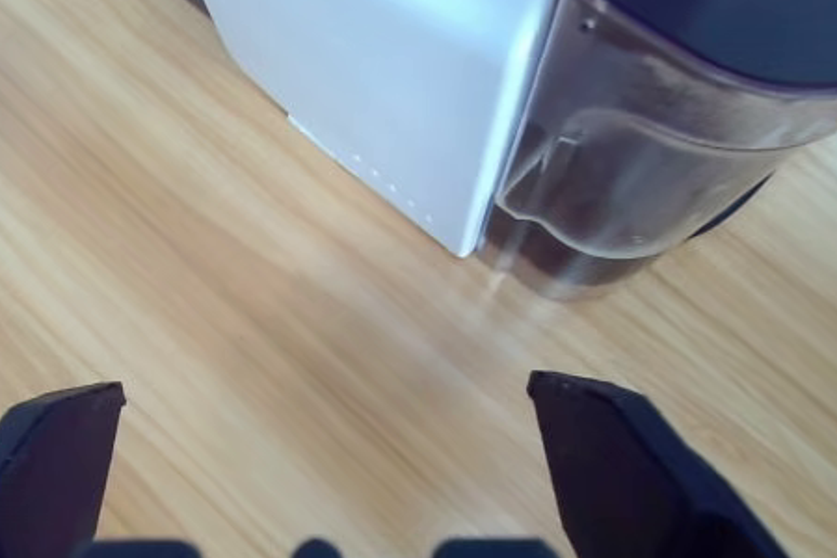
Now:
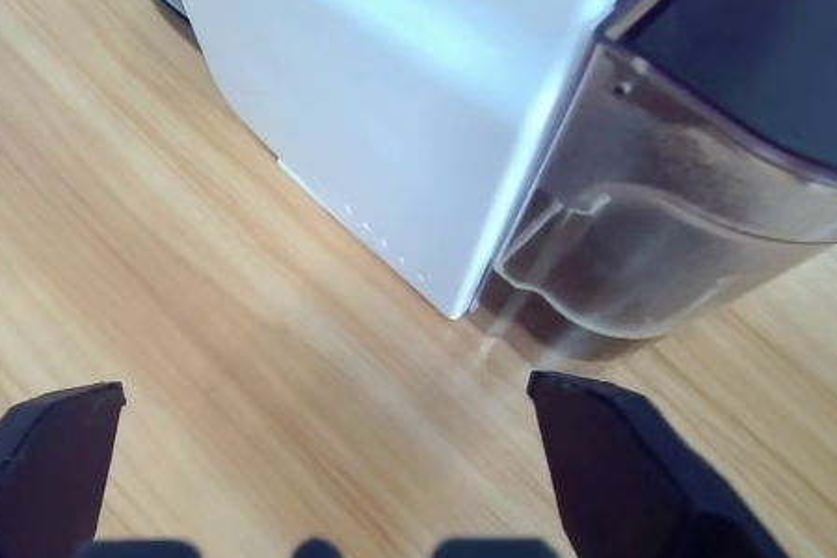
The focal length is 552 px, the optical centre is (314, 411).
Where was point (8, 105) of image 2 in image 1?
[31, 83]
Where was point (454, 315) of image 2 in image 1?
[463, 253]
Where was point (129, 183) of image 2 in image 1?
[150, 150]
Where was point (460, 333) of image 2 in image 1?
[470, 271]
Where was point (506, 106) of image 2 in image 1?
[491, 48]
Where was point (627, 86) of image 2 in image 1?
[591, 23]
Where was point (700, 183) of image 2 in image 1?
[660, 103]
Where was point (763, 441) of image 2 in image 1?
[762, 354]
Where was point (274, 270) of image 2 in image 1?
[292, 223]
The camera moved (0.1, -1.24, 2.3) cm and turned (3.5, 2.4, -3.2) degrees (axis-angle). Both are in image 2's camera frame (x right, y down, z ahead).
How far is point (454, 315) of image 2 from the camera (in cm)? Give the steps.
Same point in image 1: (463, 253)
Lens distortion: small
Without the rotation = (463, 253) rotated by (-3.5, -2.4, 3.2) degrees = (444, 298)
Disparity in y = 298 − 315 = -17 px
Pixels from centre = 298 − 411 = -113 px
Depth = (focal length × move down − pixels from centre × move ahead) ÷ disparity = (552 × (-1.24) − (-113) × 2.3) ÷ (-17) = (-684.48 − (-259.9)) ÷ (-17) = -424.58 ÷ (-17) = 25.0 cm
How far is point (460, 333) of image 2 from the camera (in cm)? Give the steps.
Same point in image 1: (470, 271)
Lens distortion: small
Without the rotation = (470, 271) rotated by (-3.5, -2.4, 3.2) degrees = (450, 316)
Disparity in y = 316 − 333 = -17 px
Pixels from centre = 316 − 411 = -95 px
Depth = (focal length × move down − pixels from centre × move ahead) ÷ disparity = (552 × (-1.24) − (-95) × 2.3) ÷ (-17) = (-684.48 − (-218.5)) ÷ (-17) = -465.98 ÷ (-17) = 27.4 cm
